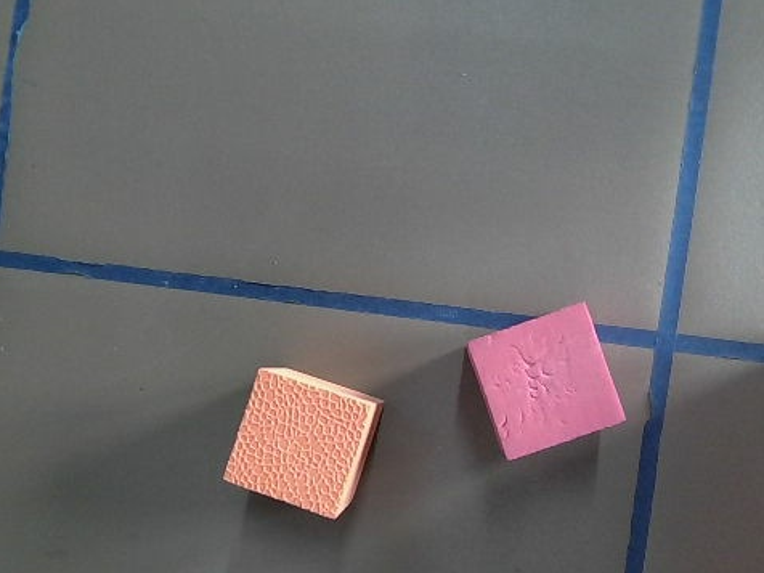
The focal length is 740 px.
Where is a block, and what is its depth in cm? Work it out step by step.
Pixel: (541, 369)
Edge pixels: (525, 321), (566, 440)
Size in pixels = sqrt((566 - 525)**2 + (440 - 321)**2) = 126 px
True size ~ 6.0 cm
Distance from the camera = focal length * true size / size in pixels = 740 * 6.0 / 126 = 35.2 cm
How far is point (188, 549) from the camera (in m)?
0.43
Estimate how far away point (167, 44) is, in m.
0.44
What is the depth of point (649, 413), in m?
0.41
